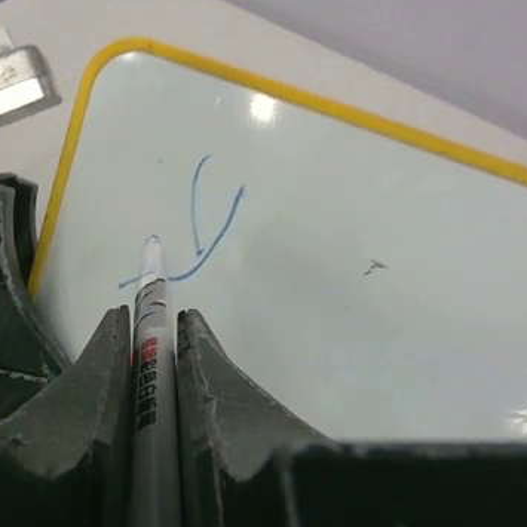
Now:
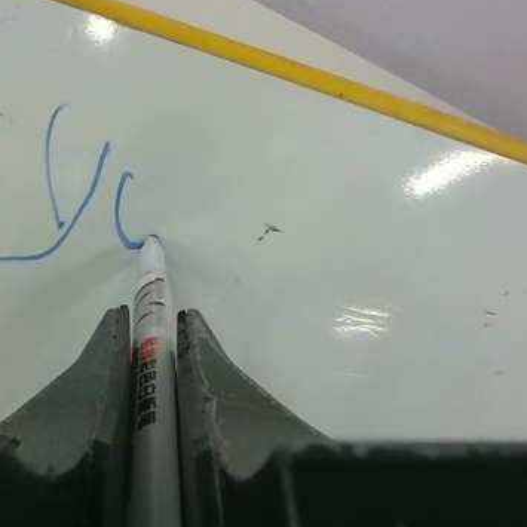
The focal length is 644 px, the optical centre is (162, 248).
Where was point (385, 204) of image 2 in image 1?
[480, 248]
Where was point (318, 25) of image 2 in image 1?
[454, 103]
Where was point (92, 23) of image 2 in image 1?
[237, 92]
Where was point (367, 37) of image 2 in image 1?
[504, 115]
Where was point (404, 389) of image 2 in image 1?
[497, 418]
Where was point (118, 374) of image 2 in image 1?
on the gripper
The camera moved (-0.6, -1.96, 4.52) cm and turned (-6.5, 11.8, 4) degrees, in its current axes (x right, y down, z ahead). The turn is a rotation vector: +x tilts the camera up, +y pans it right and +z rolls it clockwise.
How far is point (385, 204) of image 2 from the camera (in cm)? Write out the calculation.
Same point in image 1: (480, 248)
Lens distortion: small
Corrected for the turn = (480, 248) rotated by (6.5, -11.8, -4) degrees = (327, 161)
Disparity in x = 327 − 385 = -58 px
Pixels from centre = 327 − 162 = 165 px
Depth = (focal length × move right − pixels from centre × move ahead) / disparity = (644 × (-0.6) − 165 × 4.52) / (-58) = (-386.4 − 745.8) / (-58) = -1132.2 / (-58) = 19.5 cm
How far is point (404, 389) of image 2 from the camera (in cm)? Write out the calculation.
Same point in image 1: (497, 418)
Lens distortion: small
Corrected for the turn = (497, 418) rotated by (6.5, -11.8, -4) degrees = (345, 315)
Disparity in y = 315 − 389 = -74 px
Pixels from centre = 315 − 248 = 67 px
Depth = (focal length × move down − pixels from centre × move ahead) / disparity = (644 × (-1.96) − 67 × 4.52) / (-74) = (-1262.24 − 302.84) / (-74) = -1565.08 / (-74) = 21.1 cm
